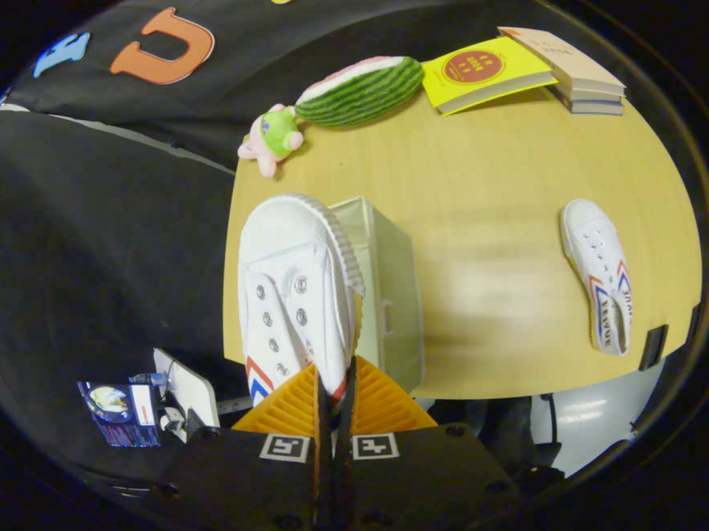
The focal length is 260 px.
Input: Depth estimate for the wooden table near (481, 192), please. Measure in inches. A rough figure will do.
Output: roughly 15 in
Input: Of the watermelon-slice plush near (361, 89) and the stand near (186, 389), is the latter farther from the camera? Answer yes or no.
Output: yes
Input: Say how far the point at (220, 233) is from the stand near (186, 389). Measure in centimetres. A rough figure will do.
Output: roughly 73 cm
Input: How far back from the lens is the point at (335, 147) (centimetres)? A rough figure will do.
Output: roughly 54 cm
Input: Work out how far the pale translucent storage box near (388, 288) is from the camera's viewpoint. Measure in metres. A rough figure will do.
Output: roughly 0.29 m
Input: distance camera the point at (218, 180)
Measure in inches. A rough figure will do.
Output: roughly 36 in
